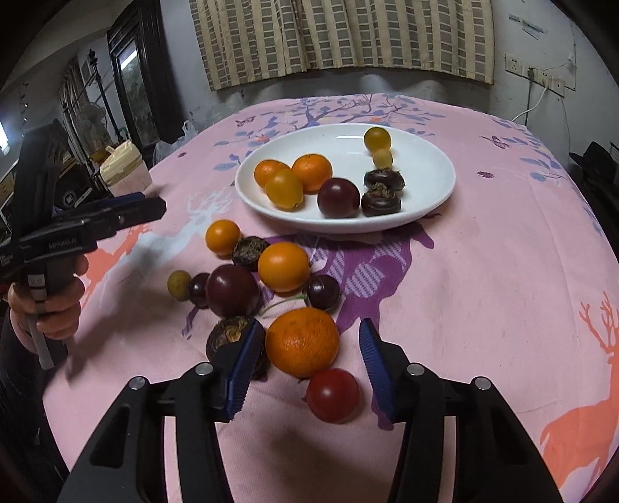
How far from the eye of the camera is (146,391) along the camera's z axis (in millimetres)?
58

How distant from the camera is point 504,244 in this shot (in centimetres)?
17.1

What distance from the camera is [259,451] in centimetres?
10.6

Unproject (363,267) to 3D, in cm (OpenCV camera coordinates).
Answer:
(4.1, 0.3, 18.5)

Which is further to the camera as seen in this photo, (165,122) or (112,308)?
(165,122)

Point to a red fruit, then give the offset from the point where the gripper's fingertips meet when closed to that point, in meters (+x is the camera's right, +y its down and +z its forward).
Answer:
(332, 394), offset (0.010, 0.029, -0.022)

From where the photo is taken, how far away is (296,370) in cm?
12.2

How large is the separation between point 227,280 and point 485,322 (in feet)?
0.609

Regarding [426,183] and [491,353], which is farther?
[426,183]

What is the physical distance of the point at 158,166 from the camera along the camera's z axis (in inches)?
18.07

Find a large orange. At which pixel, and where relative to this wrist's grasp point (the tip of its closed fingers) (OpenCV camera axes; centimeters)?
(302,341), offset (-0.6, 0.5, -0.8)

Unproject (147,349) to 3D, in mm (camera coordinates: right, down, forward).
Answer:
(-143, 75, 162)

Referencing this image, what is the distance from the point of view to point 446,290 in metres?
0.158

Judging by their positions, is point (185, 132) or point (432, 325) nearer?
point (432, 325)

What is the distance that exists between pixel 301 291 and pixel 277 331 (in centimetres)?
5.3

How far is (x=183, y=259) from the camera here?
0.230 meters

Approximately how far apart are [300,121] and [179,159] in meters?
0.287

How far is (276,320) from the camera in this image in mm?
138

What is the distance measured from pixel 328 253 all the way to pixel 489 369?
156 mm
